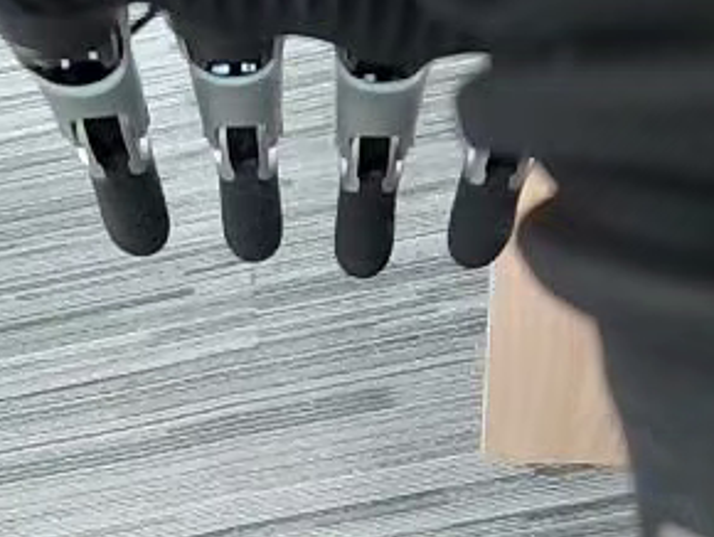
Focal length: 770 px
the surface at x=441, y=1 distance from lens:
2.7 inches
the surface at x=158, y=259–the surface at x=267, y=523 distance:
14.5 inches
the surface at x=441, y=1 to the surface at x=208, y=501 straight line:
21.2 inches
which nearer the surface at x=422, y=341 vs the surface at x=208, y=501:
the surface at x=208, y=501
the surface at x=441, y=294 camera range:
28.3 inches
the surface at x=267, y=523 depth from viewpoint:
21.0 inches
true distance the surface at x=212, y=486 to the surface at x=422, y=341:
8.8 inches
